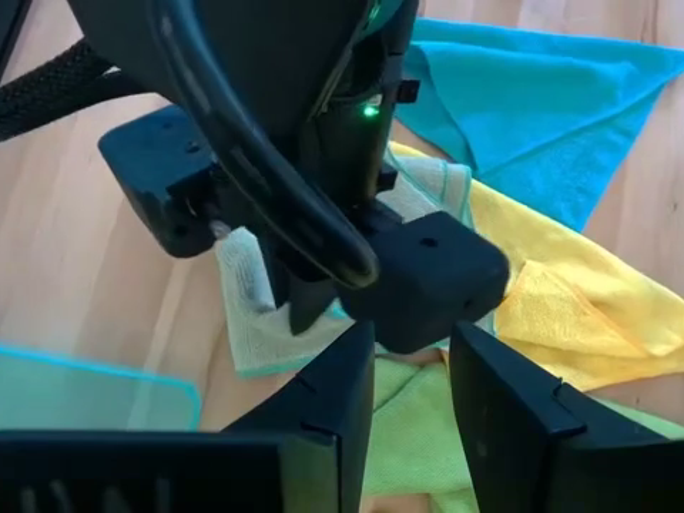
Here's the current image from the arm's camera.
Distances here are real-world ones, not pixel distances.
Input: Find the distance between the point at x=301, y=63 and the point at x=610, y=183.
Output: roughly 418 mm
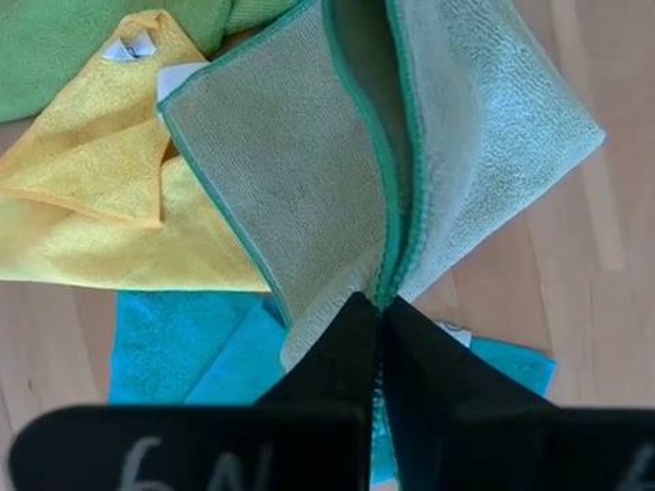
Input: Find the distance between the point at x=639, y=44 and the point at x=622, y=273.
Output: roughly 125 mm
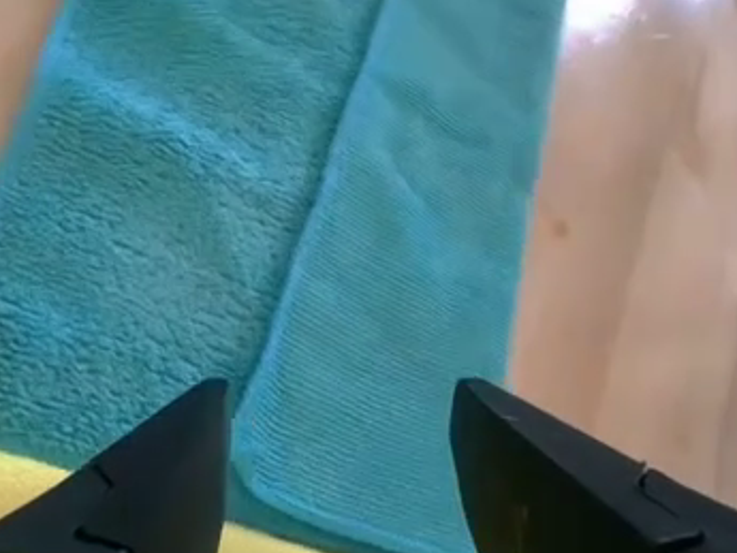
Input: Find the distance between the point at x=522, y=156 and the point at x=3, y=150.
Output: roughly 209 mm
